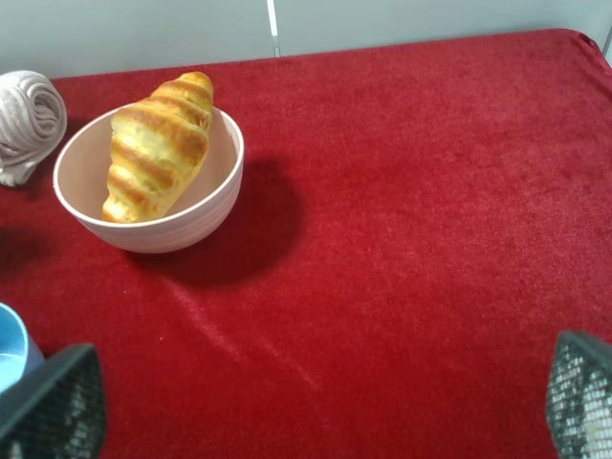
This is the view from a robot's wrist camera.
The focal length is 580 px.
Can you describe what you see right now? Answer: I see a red cloth-covered surface with a croissant in a pale pink bowl, a bundle of whitish cord and part of a blue object at the left, and dark gripper fingers at the lower corners.
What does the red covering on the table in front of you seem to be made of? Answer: Soft, velvety fabric
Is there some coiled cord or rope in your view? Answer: Yes, there is a bundle of whitish cord at the left edge.
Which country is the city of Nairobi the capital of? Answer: Nairobi is the capital of Kenya.
Depth difference? the surface at (x=313, y=32) vs. the croissant at (x=153, y=148). (in cm) Reply in plain English. Answer: My estimate is 24.7 cm.
Estimate the camera's range to the pink bowl at (x=182, y=224). (in cm) Reply in plain English. Answer: Approximately 43.0 cm.
